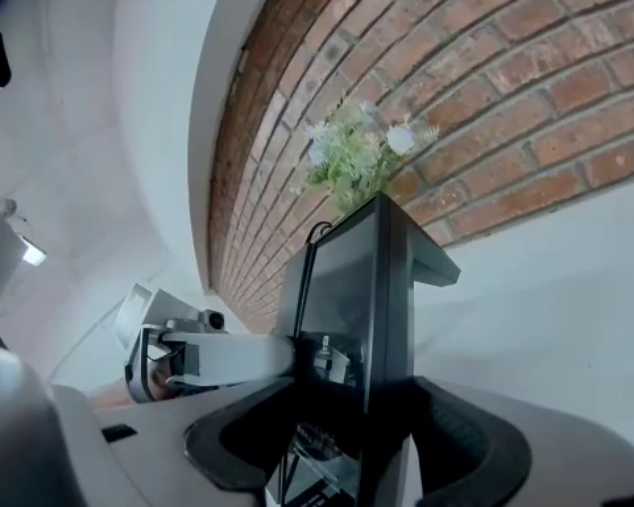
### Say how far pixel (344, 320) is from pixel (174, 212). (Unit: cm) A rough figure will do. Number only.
144

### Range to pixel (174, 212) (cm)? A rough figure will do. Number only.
117

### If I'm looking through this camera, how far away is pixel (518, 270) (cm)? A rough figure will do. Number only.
18

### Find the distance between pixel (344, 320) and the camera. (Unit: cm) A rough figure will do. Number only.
10

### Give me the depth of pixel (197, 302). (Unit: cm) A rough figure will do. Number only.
274

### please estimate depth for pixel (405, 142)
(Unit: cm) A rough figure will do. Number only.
24

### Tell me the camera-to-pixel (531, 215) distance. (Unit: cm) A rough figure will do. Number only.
21

